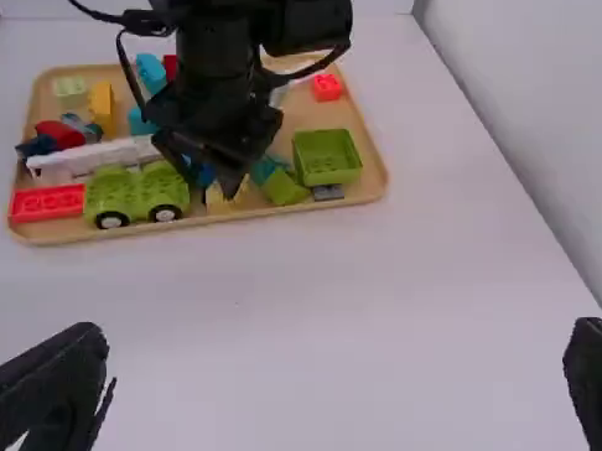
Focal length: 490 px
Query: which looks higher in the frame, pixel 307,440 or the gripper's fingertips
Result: the gripper's fingertips
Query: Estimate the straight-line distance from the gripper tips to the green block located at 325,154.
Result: 42.8 centimeters
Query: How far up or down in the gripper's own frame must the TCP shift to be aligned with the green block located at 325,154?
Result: 14.0 centimeters down
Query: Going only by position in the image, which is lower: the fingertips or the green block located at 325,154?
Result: the fingertips
